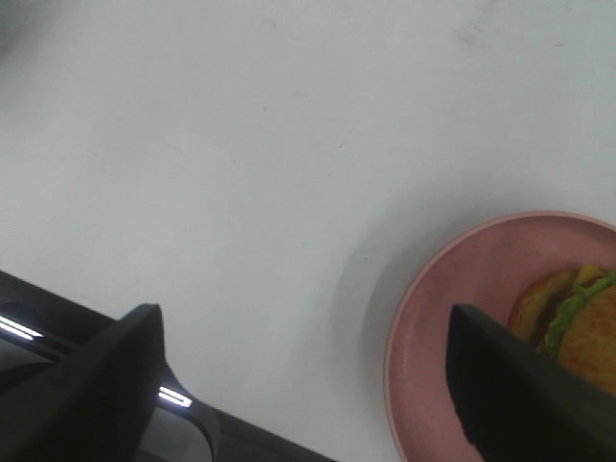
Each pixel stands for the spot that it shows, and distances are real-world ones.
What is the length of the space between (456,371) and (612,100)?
0.330m

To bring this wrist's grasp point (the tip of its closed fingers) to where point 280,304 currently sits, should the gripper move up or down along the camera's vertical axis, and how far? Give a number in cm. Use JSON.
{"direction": "down", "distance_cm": 3.0}

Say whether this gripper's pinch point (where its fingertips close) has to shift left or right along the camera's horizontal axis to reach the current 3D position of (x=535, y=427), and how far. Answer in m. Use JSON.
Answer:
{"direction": "right", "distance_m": 0.039}

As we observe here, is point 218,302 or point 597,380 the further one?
point 218,302

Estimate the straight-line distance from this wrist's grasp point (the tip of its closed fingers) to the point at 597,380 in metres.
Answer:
0.190

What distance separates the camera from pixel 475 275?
1.061ft

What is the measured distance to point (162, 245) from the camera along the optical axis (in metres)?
0.320

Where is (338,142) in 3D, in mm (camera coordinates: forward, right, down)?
(338, 21, -49)

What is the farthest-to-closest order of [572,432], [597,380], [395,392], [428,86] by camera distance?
[428,86] → [395,392] → [597,380] → [572,432]

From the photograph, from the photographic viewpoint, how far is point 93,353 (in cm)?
8.9

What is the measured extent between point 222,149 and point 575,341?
0.786 ft

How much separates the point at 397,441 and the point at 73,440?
24.5 centimetres

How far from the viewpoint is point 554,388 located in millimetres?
82

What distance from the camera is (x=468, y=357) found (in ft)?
0.358

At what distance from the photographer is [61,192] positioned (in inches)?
12.64

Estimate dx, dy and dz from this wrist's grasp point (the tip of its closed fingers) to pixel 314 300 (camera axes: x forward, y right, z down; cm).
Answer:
(20.0, 0.4, 2.7)

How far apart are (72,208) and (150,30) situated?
135 millimetres

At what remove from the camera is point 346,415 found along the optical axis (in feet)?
1.021

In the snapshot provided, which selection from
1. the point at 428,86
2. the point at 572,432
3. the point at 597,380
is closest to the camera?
the point at 572,432

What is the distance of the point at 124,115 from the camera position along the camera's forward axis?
330mm

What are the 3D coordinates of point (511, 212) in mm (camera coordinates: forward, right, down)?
(340, 143, 0)

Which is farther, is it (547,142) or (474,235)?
(547,142)

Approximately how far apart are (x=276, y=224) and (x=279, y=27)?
0.469ft

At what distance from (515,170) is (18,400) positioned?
336 millimetres

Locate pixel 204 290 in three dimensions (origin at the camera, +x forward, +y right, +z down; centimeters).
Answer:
(31.8, -6.9, 5.1)

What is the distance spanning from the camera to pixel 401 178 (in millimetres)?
337

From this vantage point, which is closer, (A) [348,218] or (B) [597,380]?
(B) [597,380]
